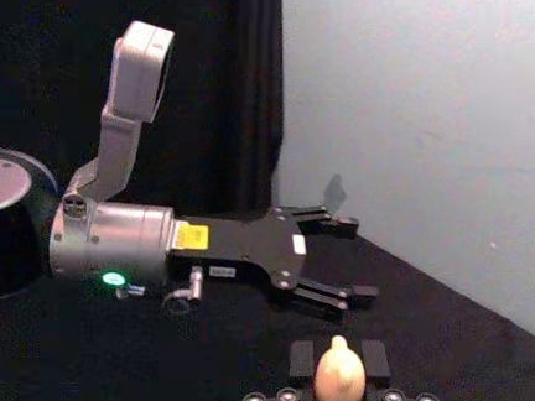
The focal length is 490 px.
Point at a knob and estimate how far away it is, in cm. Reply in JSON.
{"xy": [341, 380], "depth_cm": 14.2}
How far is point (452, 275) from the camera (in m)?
0.620
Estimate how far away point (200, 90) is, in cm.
95.3
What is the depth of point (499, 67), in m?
0.531
